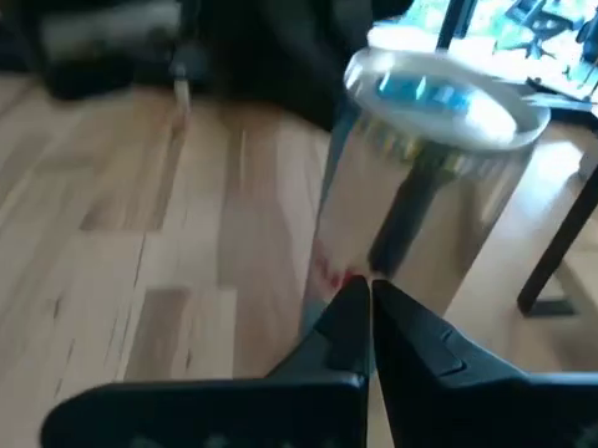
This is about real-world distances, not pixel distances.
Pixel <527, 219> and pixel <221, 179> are 0.222 m apart.
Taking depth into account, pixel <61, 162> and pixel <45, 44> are 0.168 m apart.
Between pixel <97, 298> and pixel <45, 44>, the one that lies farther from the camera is pixel <97, 298>.
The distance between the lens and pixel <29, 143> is 0.290 m.
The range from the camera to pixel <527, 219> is 0.282 m.
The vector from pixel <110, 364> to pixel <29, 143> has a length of 0.187 m.
